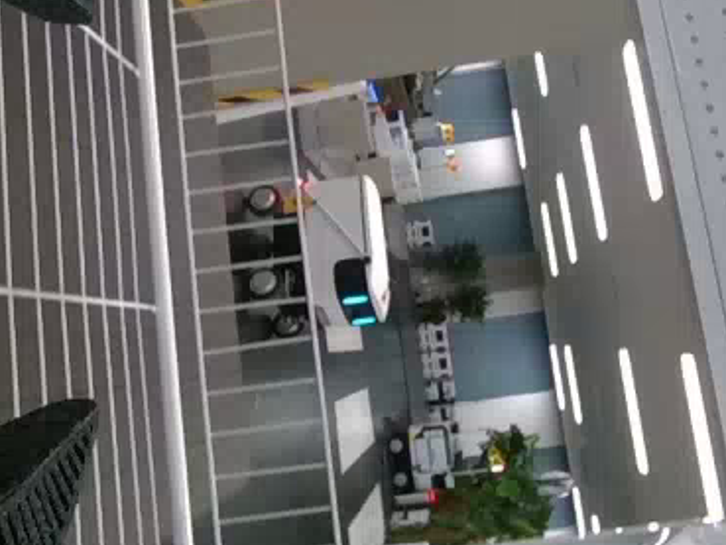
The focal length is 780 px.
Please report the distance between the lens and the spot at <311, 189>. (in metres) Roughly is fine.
4.26 metres

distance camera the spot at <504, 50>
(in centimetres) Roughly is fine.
225 centimetres

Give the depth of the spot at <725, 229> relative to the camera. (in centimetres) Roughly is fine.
48 centimetres

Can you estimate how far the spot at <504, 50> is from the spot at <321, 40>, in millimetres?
574 millimetres

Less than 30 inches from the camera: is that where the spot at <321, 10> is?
no

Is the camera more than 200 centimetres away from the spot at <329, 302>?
yes

